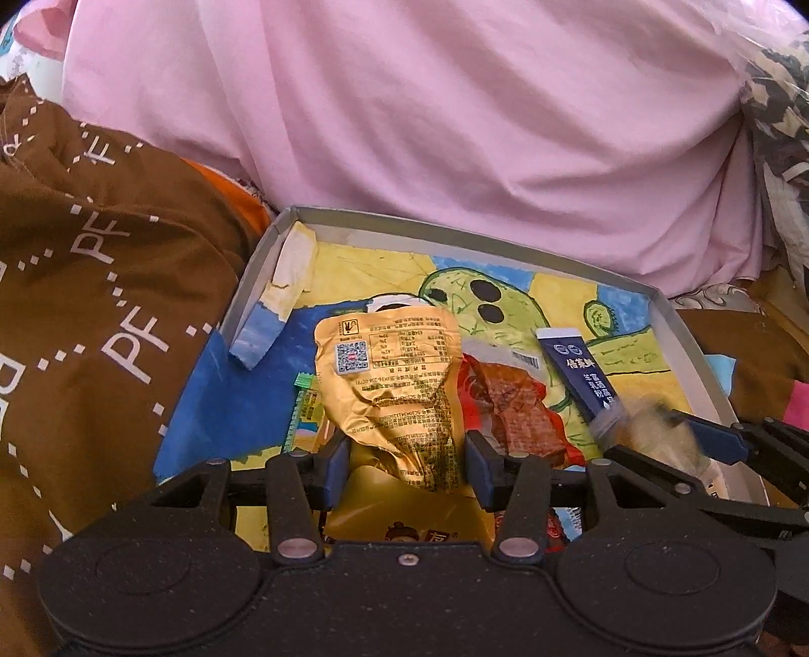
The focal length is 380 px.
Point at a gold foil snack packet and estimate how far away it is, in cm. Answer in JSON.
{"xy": [389, 366], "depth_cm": 14.2}
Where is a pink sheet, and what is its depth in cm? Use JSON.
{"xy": [577, 129], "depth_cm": 27.6}
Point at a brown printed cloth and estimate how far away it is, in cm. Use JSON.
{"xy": [125, 254], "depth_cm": 13.7}
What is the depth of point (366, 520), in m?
0.12
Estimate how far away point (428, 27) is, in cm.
22.6
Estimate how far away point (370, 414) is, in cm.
13.5
